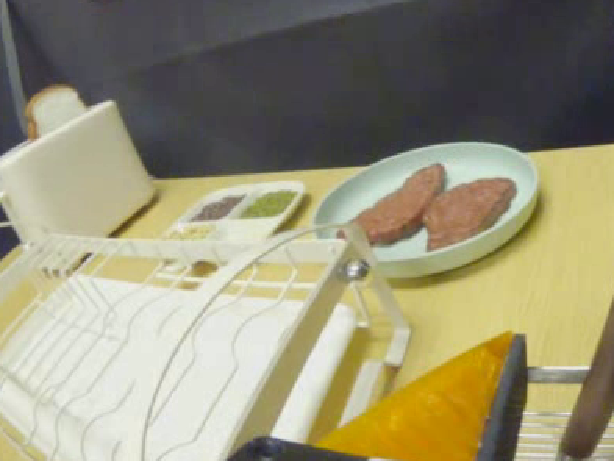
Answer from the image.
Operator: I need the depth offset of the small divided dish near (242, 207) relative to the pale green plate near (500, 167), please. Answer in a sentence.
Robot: The front-to-back separation from the pale green plate near (500, 167) back to the small divided dish near (242, 207) is 0.133 m.
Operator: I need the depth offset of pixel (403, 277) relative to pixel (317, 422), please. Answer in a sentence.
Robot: The front-to-back separation from pixel (317, 422) back to pixel (403, 277) is 0.095 m.
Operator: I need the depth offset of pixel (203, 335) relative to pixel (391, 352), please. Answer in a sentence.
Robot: The front-to-back separation from pixel (391, 352) back to pixel (203, 335) is 0.073 m.
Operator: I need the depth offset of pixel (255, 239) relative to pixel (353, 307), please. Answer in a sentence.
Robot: The front-to-back separation from pixel (353, 307) back to pixel (255, 239) is 0.152 m.
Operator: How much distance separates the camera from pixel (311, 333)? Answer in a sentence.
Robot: Pixel (311, 333) appears at a camera distance of 0.232 m.
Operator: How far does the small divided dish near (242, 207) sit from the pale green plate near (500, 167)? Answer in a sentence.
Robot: The vector from the pale green plate near (500, 167) to the small divided dish near (242, 207) has a length of 0.296 m.
